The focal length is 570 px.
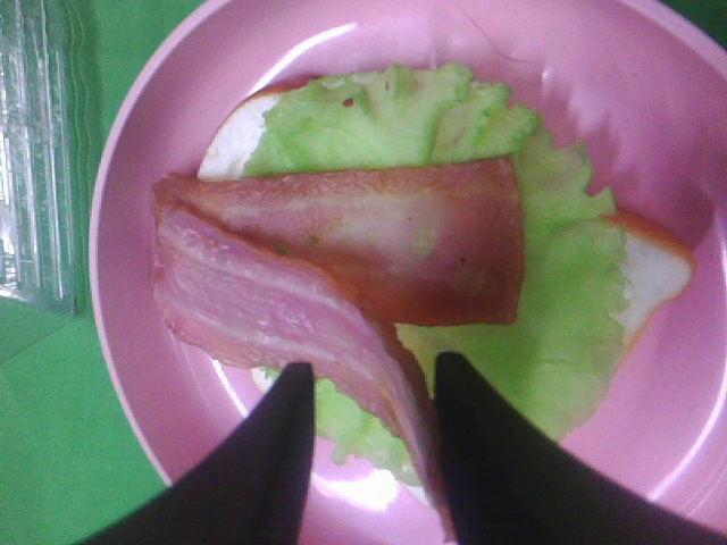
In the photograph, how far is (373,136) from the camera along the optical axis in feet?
0.480

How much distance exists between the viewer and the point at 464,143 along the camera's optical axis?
5.41 inches

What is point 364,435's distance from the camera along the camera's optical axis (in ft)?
0.565

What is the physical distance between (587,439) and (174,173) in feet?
0.496

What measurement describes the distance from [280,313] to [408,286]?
3.5 cm

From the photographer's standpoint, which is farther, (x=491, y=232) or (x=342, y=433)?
(x=342, y=433)

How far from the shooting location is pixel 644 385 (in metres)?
0.159

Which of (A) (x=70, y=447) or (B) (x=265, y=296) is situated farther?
(A) (x=70, y=447)

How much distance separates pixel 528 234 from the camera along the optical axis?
0.137 metres

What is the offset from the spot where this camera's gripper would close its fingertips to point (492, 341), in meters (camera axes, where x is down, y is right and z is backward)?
(-0.016, 0.028, -0.031)

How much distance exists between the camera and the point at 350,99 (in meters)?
0.148

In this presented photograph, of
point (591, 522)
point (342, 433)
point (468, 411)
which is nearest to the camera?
point (591, 522)

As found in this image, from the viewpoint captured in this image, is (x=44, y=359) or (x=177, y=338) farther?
(x=44, y=359)

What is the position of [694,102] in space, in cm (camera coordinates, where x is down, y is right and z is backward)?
(-3.2, 7.1, -12.3)

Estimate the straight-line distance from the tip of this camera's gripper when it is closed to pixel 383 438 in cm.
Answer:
5.6

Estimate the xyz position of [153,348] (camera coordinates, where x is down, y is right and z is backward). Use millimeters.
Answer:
(34, -74, -202)

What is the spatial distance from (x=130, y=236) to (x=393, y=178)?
0.319 feet

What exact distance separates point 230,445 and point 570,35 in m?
0.115

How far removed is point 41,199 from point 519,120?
0.630ft

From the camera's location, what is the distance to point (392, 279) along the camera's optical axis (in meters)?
0.152

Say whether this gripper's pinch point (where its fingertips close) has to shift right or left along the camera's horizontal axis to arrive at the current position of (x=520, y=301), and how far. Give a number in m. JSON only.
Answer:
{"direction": "right", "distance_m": 0.034}

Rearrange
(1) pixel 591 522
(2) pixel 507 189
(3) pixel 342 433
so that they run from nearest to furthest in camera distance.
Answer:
(1) pixel 591 522
(2) pixel 507 189
(3) pixel 342 433

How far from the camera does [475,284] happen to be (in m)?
0.143

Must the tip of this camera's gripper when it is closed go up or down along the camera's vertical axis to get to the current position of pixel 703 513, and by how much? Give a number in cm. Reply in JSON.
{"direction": "down", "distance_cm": 2.9}

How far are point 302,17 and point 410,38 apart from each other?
0.097ft

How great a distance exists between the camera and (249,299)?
0.157m

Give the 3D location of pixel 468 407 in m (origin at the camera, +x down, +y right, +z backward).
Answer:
(0.026, 0.017, -0.094)
